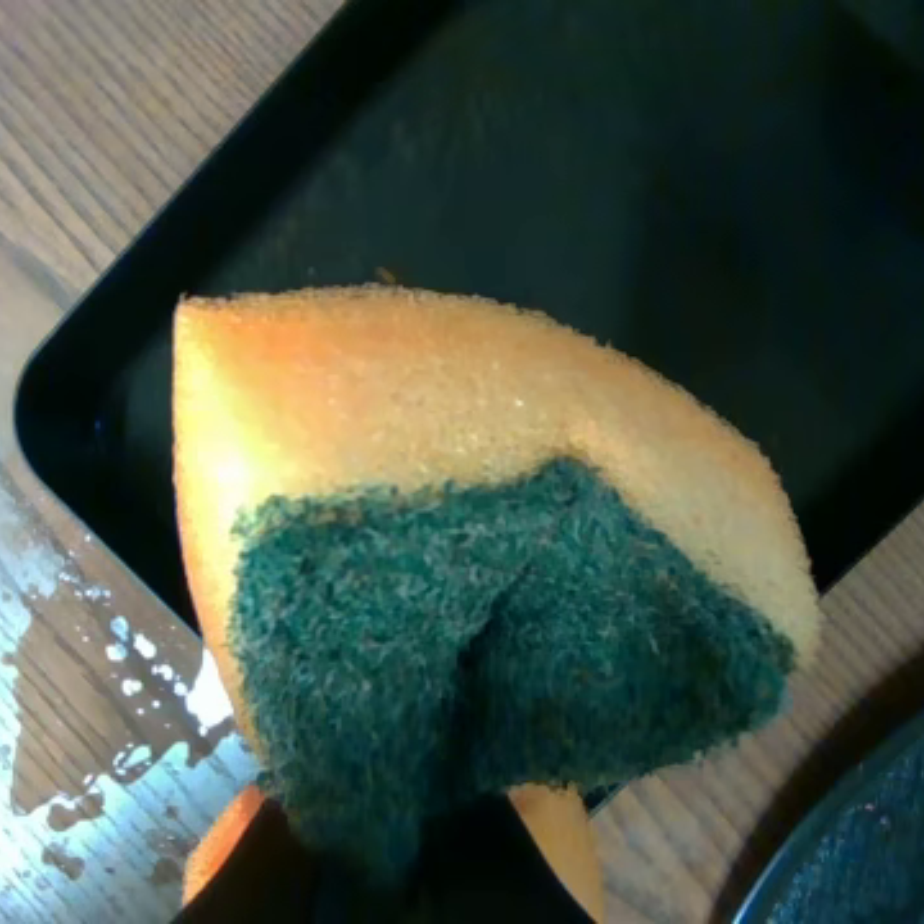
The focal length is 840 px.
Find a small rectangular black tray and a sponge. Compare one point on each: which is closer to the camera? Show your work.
Small rectangular black tray: pixel (840, 196), depth ≈ 23.2 cm
Sponge: pixel (494, 550), depth ≈ 6.3 cm
Compare the depths: 6.3 < 23.2
Answer: sponge
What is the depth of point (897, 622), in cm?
23.8
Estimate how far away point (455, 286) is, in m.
0.246
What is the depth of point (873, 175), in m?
0.231
